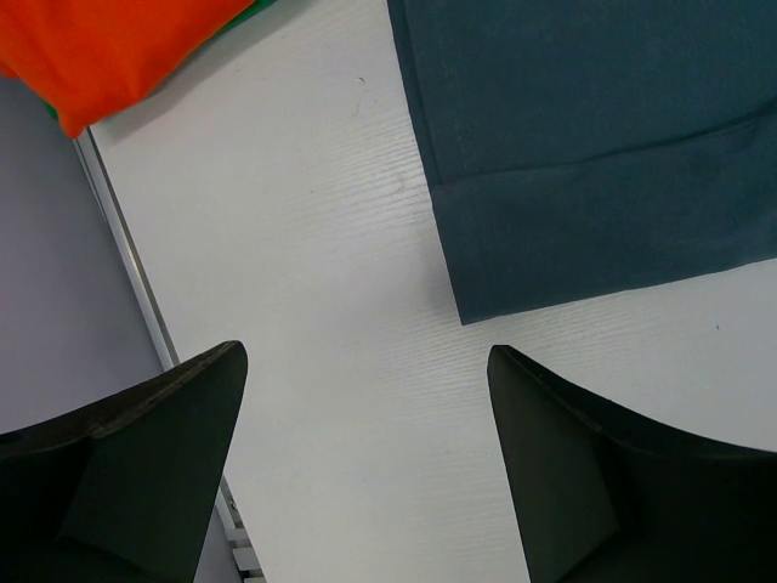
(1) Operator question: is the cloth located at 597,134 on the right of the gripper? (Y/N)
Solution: Y
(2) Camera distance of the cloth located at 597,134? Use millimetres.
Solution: 258 mm
